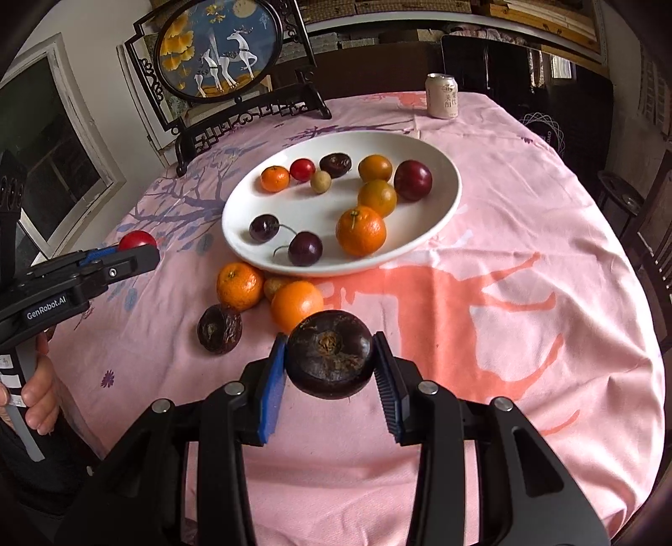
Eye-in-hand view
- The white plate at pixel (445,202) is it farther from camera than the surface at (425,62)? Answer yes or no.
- No
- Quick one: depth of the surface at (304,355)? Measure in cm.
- 10.7 cm
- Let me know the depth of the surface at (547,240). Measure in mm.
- 183 mm
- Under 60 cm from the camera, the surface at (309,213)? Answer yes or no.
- Yes
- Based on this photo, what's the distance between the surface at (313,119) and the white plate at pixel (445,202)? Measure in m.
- 0.444 m
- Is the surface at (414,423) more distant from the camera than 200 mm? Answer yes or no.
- No
